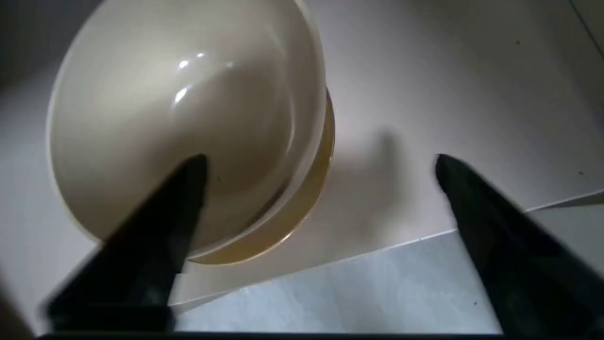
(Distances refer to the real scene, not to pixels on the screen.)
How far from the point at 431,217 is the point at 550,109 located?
3.11 inches

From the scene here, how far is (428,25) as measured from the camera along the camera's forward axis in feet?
0.610

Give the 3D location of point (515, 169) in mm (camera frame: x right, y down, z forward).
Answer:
(106, 1, 151)

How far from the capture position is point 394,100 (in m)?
0.181

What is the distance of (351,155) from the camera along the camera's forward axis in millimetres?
181

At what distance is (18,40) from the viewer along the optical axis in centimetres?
33.1

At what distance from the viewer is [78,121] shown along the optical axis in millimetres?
160

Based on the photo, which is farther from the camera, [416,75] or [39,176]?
[39,176]

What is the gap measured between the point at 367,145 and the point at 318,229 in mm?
57

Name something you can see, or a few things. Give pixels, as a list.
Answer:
- cream bowl (190, 113)

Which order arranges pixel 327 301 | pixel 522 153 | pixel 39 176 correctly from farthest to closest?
pixel 327 301 → pixel 39 176 → pixel 522 153

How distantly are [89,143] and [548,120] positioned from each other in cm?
23.7

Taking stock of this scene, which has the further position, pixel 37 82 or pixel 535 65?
pixel 37 82

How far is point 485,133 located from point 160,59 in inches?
7.16

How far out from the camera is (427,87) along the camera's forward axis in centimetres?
17.7

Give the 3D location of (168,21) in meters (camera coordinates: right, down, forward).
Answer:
(-0.070, -0.078, 0.164)

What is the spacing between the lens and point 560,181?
0.470 ft

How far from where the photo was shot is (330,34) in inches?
7.93
